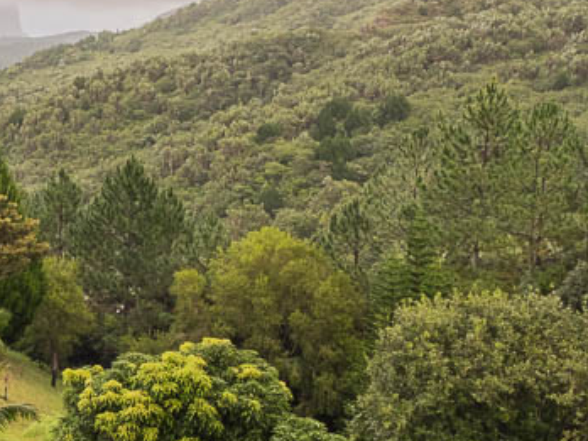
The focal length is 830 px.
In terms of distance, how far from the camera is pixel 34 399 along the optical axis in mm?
35663

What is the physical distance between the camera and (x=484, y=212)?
1679 inches

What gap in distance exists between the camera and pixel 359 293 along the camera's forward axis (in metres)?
41.9

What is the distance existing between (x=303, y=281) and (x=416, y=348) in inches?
468

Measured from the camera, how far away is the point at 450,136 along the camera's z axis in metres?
44.6

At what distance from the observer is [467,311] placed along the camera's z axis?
1150 inches

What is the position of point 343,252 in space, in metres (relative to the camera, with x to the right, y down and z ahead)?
(2.59, 1.84, 45.66)

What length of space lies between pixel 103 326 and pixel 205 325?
24.8 feet

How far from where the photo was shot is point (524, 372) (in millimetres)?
26966

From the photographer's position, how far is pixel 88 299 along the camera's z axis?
45420mm

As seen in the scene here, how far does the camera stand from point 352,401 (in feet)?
124

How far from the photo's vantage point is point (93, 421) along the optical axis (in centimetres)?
1810

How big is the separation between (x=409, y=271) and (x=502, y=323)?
9.69m

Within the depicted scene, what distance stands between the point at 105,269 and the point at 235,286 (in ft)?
31.2

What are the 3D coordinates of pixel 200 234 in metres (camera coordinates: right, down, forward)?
(-5.49, 0.85, 48.18)

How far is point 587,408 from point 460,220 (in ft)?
56.2

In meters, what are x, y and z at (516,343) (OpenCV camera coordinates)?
(7.16, 4.10, 27.83)

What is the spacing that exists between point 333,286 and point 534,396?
13848 millimetres
